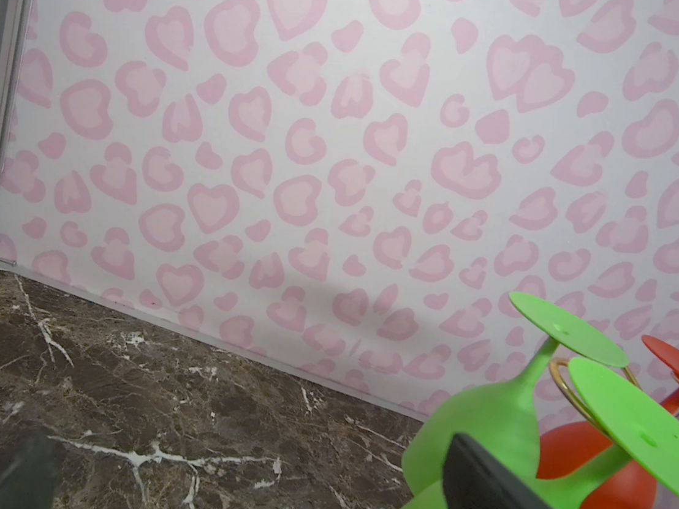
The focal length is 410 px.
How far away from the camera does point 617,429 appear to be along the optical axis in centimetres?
22.0

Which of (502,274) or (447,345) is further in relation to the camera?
(447,345)

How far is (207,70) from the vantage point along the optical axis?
47.2cm

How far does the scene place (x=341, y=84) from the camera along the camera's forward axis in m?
0.521

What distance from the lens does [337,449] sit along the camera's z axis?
599 mm

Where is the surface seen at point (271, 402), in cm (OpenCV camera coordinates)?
(-10.2, 19.5, 59.3)

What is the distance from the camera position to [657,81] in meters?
0.612

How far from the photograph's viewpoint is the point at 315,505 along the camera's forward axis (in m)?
0.511

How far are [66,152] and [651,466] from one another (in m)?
0.587

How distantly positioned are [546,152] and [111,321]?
63.5cm

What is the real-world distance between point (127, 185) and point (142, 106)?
106 mm

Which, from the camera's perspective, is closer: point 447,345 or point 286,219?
point 286,219

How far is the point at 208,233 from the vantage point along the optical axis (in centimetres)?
56.9

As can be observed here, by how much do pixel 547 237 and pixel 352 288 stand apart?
0.950ft

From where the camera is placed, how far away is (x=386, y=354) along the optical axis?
734 millimetres

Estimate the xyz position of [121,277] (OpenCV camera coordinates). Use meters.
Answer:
(-0.331, 0.034, 0.571)

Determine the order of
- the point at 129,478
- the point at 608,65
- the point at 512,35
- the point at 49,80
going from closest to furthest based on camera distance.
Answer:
1. the point at 129,478
2. the point at 49,80
3. the point at 512,35
4. the point at 608,65

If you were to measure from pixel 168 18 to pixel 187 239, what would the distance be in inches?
10.84

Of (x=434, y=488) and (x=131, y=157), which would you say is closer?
(x=434, y=488)

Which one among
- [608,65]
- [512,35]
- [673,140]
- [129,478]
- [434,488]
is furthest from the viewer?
[673,140]

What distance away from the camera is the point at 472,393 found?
0.377 m

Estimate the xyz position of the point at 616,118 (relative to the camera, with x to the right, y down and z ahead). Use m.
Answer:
(0.347, -0.170, 0.624)

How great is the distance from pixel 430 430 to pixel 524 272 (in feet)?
1.321
